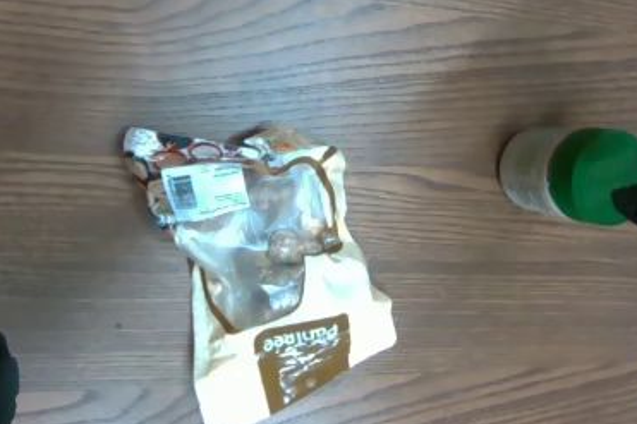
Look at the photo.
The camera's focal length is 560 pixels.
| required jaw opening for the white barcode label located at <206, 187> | 0.05 metres. |
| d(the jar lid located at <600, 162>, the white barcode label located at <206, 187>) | 0.25 metres. |
